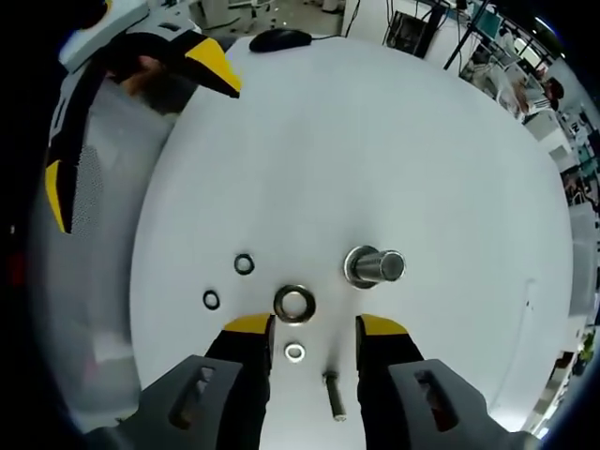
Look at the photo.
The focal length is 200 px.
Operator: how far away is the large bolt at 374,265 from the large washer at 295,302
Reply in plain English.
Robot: Estimated: 7.9 cm.
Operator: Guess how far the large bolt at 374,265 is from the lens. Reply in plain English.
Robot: That's 11.1 cm.
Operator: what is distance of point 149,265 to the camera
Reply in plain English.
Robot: 16.3 cm.
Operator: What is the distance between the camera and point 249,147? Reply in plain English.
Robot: That's 18.9 cm.
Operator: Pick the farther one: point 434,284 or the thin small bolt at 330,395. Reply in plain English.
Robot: Farther: point 434,284
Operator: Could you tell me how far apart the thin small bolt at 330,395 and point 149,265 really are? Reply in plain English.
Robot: About 21.4 cm.
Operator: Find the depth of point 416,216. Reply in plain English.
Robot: Point 416,216 sits about 17.6 cm away.
